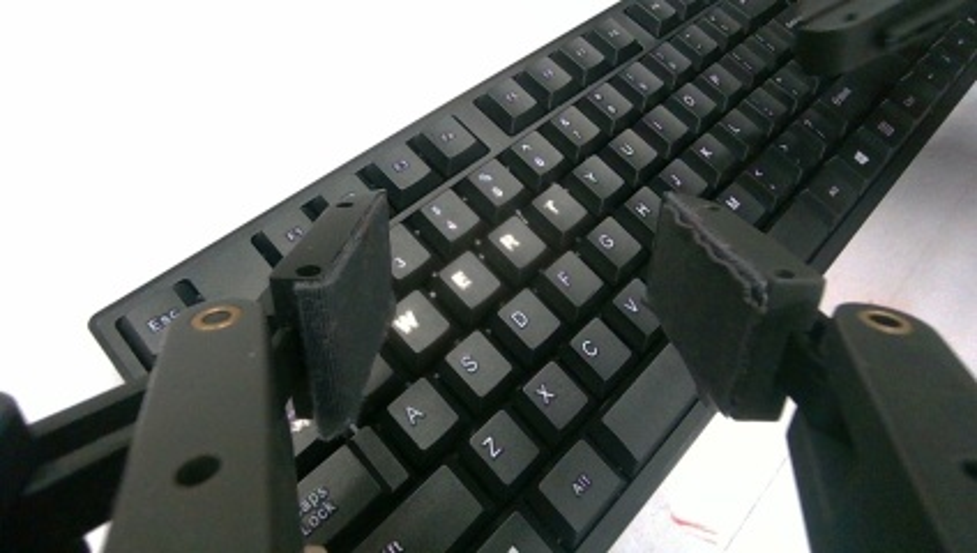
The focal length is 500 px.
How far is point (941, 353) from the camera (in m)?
0.065
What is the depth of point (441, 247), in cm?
14.4
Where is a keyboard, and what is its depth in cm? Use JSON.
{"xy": [533, 420], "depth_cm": 12.8}
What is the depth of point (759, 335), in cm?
7.5
